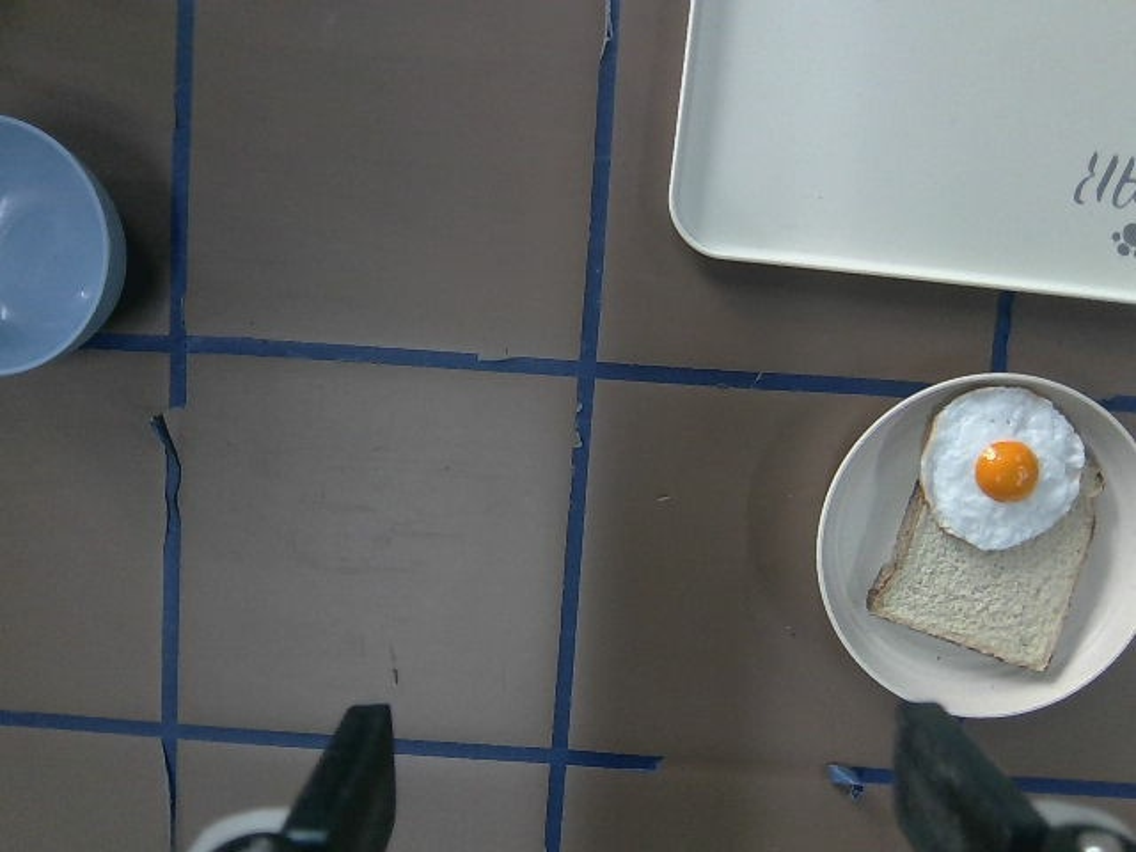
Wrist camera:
[request] Should a rope on the plate located at (920, 666) be pulled rightwards to centre it in the frame?
[reply] no
[request] To centre the fried egg located at (1003, 453), which direction would be productive to pan, left or right?
[reply] right
